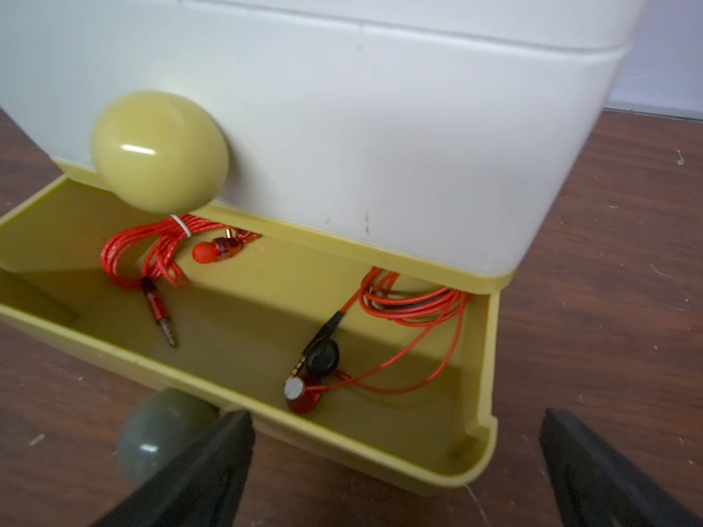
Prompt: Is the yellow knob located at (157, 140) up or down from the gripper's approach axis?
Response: The gripper should go up.

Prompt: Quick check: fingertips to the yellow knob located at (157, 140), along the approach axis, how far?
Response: It's 1.8 cm.

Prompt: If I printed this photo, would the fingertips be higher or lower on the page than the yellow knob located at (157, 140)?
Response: In the photo, the fingertips appear lower than the yellow knob located at (157, 140).

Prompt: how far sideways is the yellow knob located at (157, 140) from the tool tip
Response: Close to 5.8 cm left.

